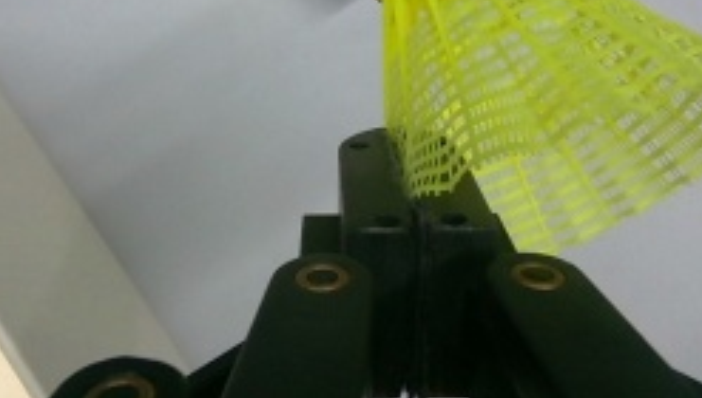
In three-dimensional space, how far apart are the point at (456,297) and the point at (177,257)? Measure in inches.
6.7 inches
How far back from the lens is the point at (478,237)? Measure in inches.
3.4 inches
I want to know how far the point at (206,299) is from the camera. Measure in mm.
236 millimeters
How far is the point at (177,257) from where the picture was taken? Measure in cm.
23.7 centimeters
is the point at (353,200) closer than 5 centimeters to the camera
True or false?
false
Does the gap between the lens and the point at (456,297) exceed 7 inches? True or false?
false
